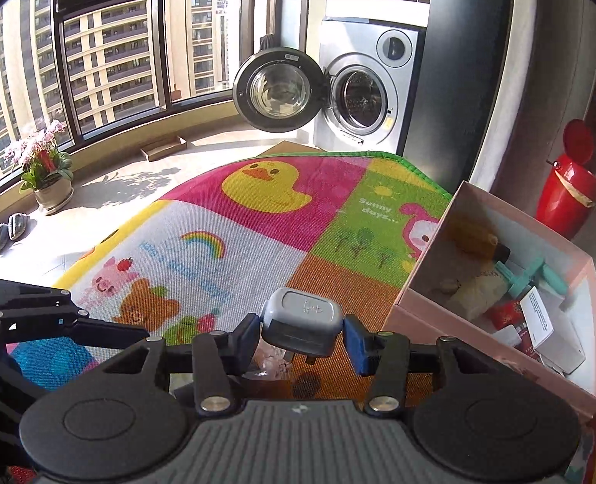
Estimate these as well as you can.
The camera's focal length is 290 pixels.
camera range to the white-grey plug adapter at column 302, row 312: 12.7 cm
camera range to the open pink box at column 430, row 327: 16.3 cm
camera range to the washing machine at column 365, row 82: 128.2 cm
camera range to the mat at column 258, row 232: 30.2 cm
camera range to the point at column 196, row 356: 7.7 cm
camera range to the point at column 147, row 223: 30.6 cm
